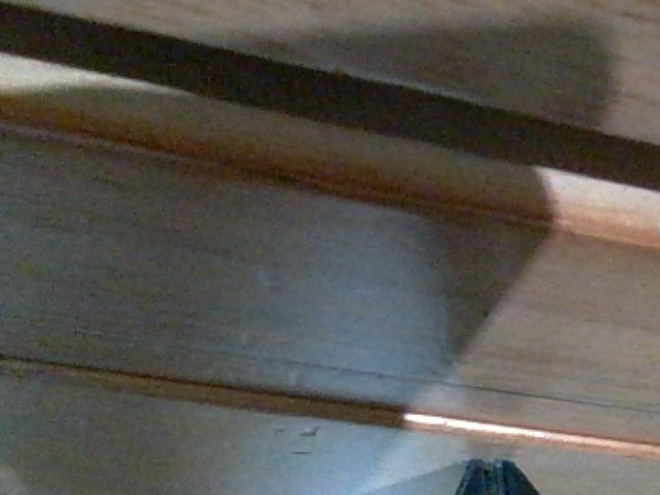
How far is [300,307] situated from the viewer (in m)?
0.072

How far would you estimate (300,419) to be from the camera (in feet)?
0.306

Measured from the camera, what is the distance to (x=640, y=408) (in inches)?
3.29

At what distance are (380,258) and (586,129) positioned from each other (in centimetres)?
2.0

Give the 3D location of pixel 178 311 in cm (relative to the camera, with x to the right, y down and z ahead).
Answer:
(-1.4, 0.6, 7.4)

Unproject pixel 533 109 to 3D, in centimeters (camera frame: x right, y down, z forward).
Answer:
(1.5, -1.0, 5.6)

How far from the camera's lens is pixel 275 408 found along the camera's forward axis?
0.301 feet

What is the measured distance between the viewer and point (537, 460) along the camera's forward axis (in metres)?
0.101

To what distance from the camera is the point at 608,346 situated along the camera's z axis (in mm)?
72

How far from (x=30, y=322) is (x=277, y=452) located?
39 mm

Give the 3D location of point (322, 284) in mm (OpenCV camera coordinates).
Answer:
(-1, 3, 69)

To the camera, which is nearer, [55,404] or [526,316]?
[526,316]

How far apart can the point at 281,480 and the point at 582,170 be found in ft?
0.244

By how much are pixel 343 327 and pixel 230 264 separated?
0.015 m

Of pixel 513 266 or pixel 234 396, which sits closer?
pixel 513 266

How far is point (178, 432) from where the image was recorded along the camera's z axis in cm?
10.0

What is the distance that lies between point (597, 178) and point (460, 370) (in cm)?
3.1

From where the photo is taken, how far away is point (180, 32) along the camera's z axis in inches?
2.19

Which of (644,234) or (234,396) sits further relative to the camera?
(234,396)

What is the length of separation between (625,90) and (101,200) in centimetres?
4.1

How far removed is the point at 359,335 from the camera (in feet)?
0.251
